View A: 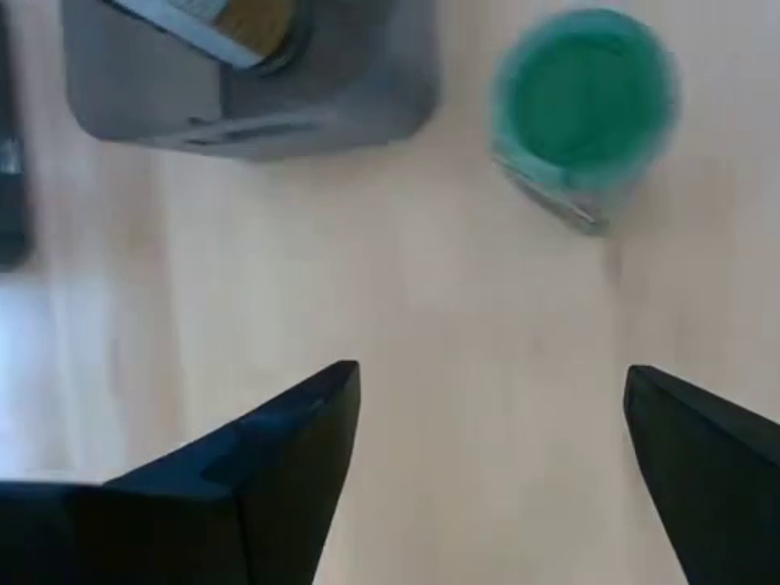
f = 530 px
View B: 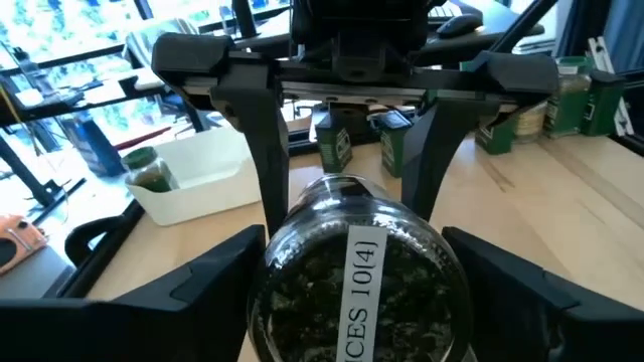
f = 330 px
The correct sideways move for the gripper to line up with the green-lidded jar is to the left.
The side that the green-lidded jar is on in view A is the right.
